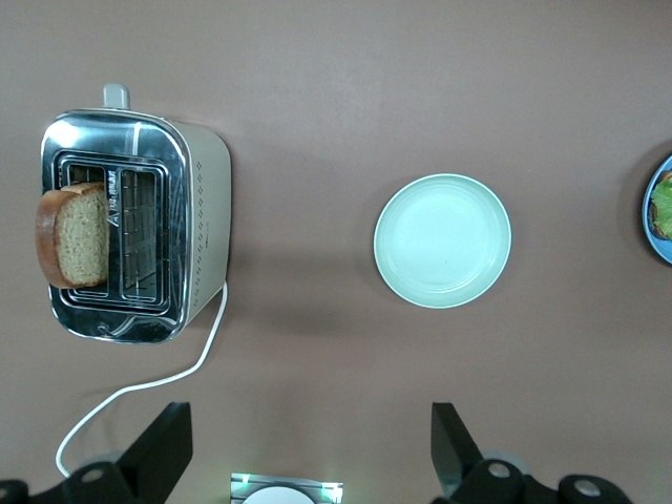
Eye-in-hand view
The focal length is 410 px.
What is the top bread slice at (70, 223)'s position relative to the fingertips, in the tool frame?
25.3cm to the left, 7.4cm up, 23.8cm forward
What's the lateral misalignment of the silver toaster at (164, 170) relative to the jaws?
16.8cm to the left
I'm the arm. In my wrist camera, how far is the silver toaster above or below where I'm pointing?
12.7cm up
